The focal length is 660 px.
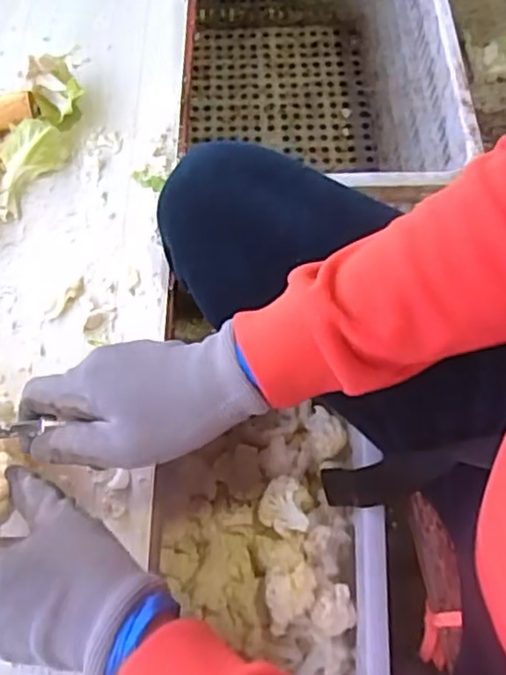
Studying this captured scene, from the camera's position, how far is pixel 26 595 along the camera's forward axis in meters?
0.346

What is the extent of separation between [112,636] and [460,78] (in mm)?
621

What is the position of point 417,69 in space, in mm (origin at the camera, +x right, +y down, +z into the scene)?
(203, -337, 817)

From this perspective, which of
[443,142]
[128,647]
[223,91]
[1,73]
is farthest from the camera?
[223,91]

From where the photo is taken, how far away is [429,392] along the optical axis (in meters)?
0.489

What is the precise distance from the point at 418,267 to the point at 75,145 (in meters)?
0.368

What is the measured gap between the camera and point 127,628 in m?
0.348

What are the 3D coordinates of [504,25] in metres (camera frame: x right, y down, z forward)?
(0.421, -0.531, 1.112)

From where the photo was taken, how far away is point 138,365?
40.3 centimetres

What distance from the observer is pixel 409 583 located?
0.789m

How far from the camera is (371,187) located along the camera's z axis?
655mm

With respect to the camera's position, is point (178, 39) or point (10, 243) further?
point (178, 39)

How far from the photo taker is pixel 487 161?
0.369 metres

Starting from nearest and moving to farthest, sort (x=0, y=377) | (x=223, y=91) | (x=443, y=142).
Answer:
(x=0, y=377) → (x=443, y=142) → (x=223, y=91)

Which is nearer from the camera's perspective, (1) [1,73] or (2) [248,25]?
(1) [1,73]

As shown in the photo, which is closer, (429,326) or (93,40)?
(429,326)

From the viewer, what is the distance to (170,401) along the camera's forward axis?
38.2 cm

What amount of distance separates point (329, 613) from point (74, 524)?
0.255 metres

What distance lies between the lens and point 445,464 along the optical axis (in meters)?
0.441

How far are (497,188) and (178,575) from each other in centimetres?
47.1

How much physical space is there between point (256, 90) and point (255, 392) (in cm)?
78.5

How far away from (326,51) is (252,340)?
0.839 metres

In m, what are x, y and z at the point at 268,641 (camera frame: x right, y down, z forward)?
(0.009, 0.248, 0.592)
